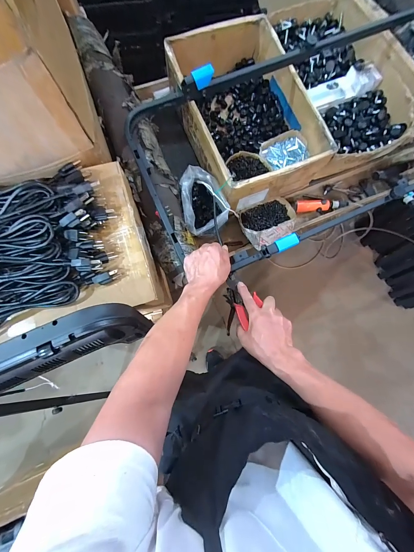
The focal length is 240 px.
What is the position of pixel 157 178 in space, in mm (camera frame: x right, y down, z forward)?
(-130, -258, 624)

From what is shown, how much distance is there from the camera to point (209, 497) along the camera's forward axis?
0.235 metres

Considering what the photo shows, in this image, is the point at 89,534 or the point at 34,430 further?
the point at 34,430

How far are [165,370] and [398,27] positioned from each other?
4.201ft

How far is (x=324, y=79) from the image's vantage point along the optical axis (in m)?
0.863

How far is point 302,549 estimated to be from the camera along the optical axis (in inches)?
8.27

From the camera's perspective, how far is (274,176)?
0.659m

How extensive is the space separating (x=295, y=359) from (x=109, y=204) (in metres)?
0.506

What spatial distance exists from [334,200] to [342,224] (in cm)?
86.1

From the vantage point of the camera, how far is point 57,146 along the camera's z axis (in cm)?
48.1

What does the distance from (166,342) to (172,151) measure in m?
0.796

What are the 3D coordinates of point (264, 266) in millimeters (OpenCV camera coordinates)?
(343, -59, 1420)

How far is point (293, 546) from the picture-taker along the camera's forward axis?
8.35 inches

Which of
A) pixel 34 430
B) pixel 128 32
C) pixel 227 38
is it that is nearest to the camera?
pixel 227 38

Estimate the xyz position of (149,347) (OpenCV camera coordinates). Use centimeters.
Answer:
(-8.9, 11.1, 36.9)

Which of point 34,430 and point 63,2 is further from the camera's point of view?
point 34,430

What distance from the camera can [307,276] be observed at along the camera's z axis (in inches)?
60.07

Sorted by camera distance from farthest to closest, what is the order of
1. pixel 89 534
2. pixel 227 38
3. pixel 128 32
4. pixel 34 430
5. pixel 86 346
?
1. pixel 128 32
2. pixel 34 430
3. pixel 227 38
4. pixel 86 346
5. pixel 89 534

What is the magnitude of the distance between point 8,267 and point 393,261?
1.814m

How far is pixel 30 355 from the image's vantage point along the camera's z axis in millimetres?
368

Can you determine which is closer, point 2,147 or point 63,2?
point 2,147

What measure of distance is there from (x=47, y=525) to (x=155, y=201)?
54.2 centimetres

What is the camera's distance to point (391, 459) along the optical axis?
0.323 meters
